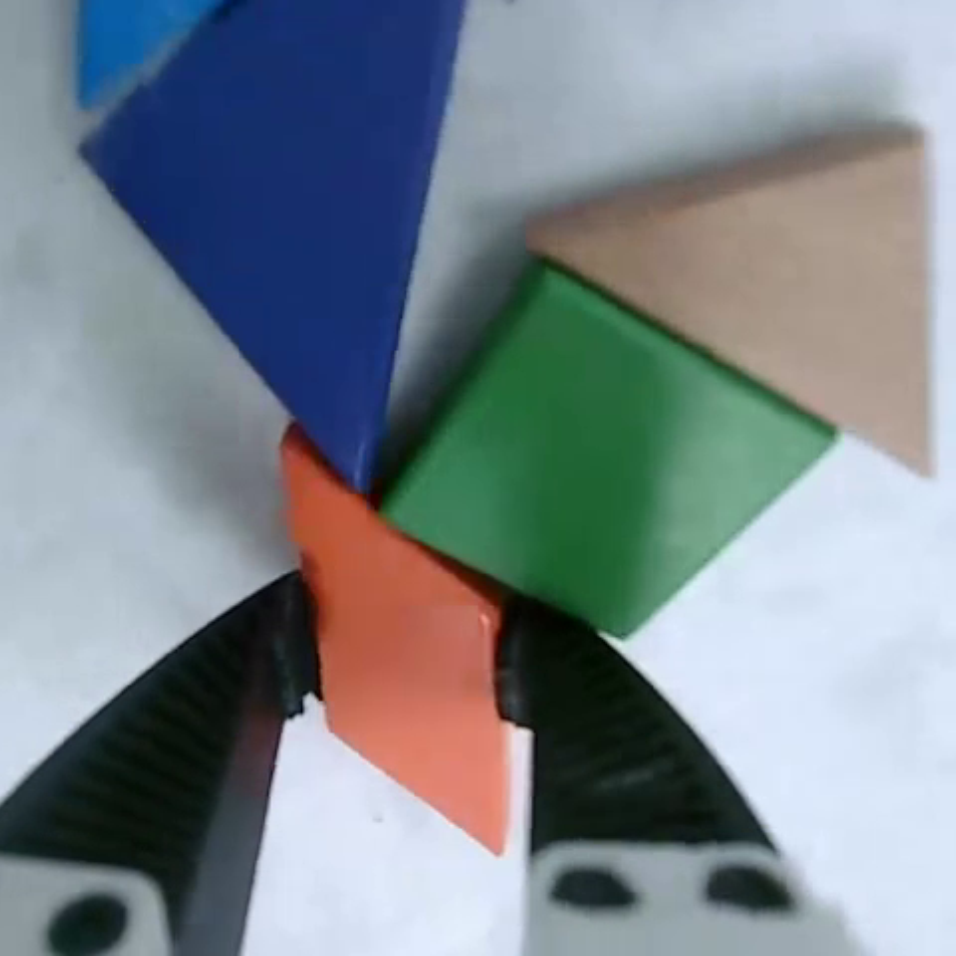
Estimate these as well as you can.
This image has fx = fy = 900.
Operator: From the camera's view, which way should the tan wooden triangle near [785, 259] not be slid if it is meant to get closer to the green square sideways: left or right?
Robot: right
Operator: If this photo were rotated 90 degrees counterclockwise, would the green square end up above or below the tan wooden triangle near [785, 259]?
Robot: below
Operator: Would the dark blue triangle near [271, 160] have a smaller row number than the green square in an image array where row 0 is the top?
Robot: yes
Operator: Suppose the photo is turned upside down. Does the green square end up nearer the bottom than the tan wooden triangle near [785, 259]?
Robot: no
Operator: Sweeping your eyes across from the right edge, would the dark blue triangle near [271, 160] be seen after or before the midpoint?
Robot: after
